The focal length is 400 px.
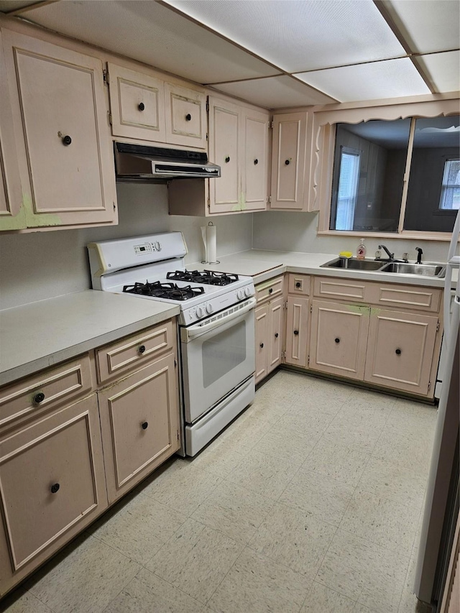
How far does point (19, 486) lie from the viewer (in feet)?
4.81

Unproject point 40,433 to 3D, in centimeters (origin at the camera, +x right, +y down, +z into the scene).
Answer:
(-71, 48, 151)

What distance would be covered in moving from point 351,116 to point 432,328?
1745mm

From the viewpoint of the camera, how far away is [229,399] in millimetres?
2602

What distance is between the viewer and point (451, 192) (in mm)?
3141

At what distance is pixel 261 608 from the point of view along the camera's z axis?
5.02ft

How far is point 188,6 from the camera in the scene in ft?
4.91

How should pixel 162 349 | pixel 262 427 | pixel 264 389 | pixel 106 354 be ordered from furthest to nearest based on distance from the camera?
pixel 264 389 > pixel 262 427 > pixel 162 349 > pixel 106 354

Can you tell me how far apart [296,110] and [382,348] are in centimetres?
200

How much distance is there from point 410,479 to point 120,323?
176cm

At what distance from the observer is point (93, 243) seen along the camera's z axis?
2.29 m

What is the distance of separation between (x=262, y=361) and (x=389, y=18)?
2211 millimetres

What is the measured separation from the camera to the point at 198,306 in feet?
7.17

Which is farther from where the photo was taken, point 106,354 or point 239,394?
point 239,394

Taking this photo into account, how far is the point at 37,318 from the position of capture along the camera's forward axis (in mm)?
1864

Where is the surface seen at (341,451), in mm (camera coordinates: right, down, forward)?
(674, 876, 2439)

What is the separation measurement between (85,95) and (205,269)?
1.42 meters

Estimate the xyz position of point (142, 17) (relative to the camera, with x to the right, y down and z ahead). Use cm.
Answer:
(-34, -112, 156)

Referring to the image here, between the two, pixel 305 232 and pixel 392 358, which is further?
pixel 305 232

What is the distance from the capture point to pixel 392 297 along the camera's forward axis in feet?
9.43

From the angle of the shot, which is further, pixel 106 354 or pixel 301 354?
pixel 301 354

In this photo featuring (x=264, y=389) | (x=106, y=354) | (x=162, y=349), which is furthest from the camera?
(x=264, y=389)

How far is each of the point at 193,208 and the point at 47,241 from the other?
1.01 metres
